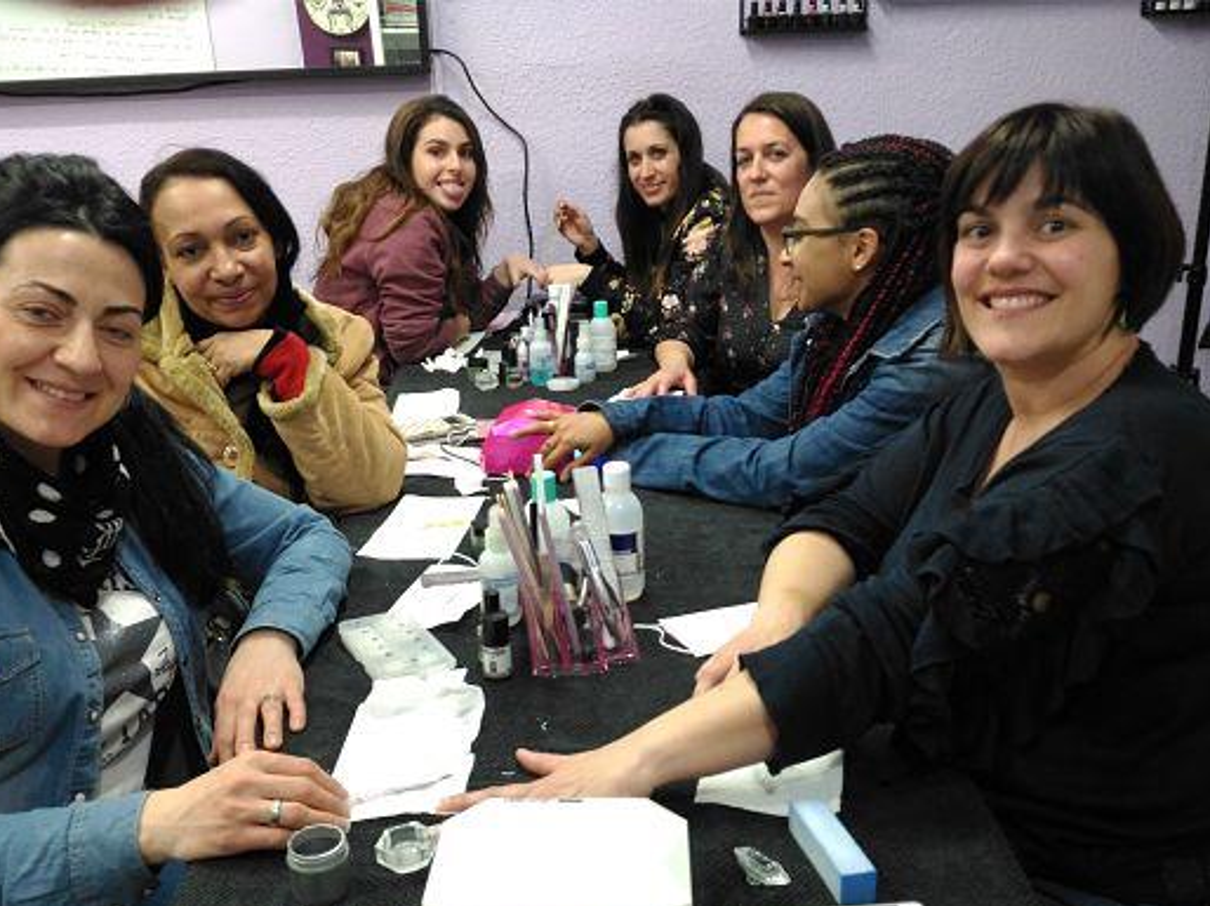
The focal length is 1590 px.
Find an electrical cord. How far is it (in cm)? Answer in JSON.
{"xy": [512, 132], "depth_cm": 307.8}
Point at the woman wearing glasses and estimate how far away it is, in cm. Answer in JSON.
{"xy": [827, 358], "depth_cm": 189.1}
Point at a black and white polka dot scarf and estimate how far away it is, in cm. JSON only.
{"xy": [22, 490], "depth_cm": 127.0}
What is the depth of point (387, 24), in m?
2.934
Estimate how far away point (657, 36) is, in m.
2.990
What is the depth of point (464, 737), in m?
1.339
